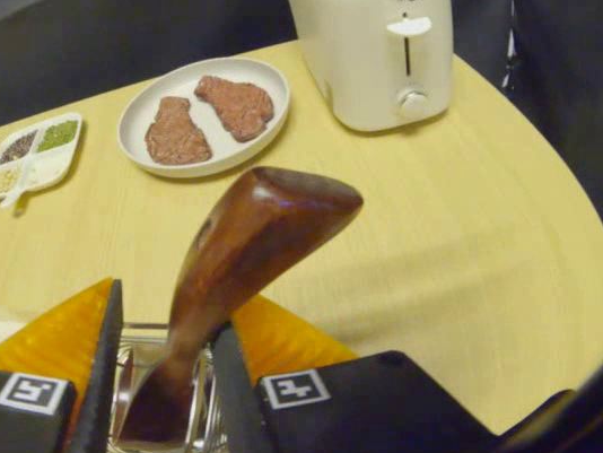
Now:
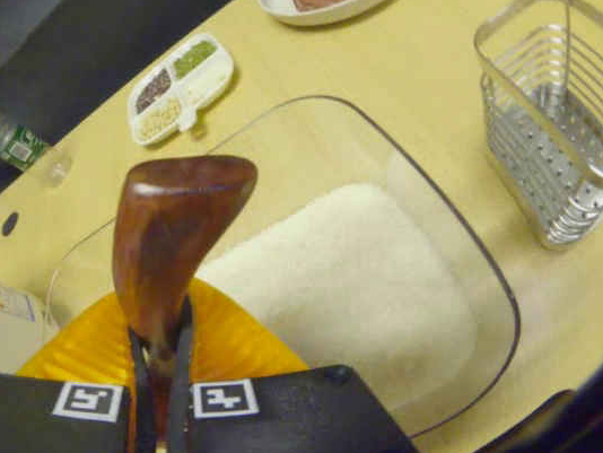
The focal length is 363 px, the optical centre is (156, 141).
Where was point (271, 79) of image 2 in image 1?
[85, 197]
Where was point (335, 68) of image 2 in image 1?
[124, 220]
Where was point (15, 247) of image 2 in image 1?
out of view
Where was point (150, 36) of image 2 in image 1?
[58, 82]
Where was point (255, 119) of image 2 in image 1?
[44, 224]
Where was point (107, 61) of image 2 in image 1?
[15, 89]
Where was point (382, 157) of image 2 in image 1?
hidden
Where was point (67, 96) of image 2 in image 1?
out of view
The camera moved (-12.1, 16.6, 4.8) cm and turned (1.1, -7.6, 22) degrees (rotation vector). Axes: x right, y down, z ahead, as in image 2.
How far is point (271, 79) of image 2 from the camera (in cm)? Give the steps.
Same point in image 1: (85, 197)
Lens distortion: too large to triangulate
Estimated depth ≈ 36.1 cm
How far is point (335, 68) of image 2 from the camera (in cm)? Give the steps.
Same point in image 1: (124, 220)
Lens distortion: too large to triangulate
Estimated depth ≈ 30.2 cm
